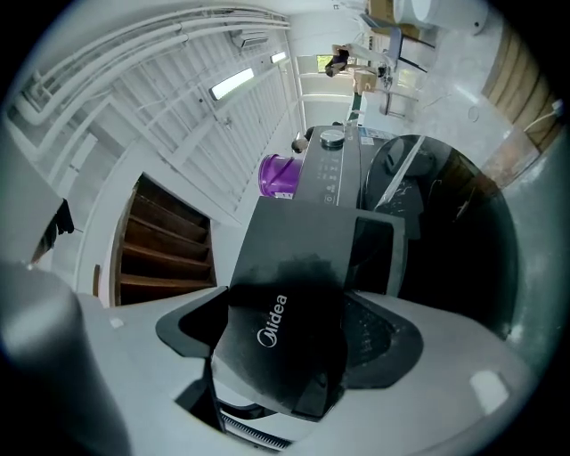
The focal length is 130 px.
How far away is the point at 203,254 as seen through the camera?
1695 millimetres

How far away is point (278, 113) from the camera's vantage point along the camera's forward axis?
3.479m

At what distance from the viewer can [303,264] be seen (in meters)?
0.099

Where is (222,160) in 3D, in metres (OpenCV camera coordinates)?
(-1.091, -1.111, 2.120)

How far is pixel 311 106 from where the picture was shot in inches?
168.65

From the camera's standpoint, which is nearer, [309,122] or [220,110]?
[220,110]

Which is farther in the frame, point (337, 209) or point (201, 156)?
point (201, 156)

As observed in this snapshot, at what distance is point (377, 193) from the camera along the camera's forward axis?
197mm

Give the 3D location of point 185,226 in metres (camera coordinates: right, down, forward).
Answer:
(-1.265, 0.035, 1.505)

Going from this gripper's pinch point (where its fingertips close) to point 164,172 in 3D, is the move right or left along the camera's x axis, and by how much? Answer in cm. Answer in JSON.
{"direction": "left", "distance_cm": 124.8}

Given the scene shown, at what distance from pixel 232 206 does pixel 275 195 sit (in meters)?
2.451

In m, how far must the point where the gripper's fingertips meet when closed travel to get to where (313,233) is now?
0.054

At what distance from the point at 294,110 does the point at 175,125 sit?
184.49 inches

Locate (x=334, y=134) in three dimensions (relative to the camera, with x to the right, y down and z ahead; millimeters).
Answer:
(132, -236, 307)

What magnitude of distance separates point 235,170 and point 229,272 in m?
1.941

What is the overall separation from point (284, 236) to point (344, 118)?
634.5 centimetres

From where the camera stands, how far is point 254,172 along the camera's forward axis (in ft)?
10.301

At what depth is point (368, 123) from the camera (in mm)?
1871

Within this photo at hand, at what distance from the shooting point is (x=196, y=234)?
1693 mm

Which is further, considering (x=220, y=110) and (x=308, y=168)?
(x=220, y=110)

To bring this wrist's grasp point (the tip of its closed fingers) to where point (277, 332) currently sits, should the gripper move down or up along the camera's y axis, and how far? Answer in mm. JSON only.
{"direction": "down", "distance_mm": 34}

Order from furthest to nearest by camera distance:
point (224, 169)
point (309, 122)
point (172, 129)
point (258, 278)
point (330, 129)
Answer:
point (309, 122) → point (224, 169) → point (172, 129) → point (330, 129) → point (258, 278)

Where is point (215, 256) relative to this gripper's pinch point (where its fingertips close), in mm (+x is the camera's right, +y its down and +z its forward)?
(-966, 417, 1664)

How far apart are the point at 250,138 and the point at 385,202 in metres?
3.260

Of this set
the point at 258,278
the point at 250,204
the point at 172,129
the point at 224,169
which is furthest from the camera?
the point at 250,204

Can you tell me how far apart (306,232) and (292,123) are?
566.0 cm

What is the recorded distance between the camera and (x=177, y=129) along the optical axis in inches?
47.78
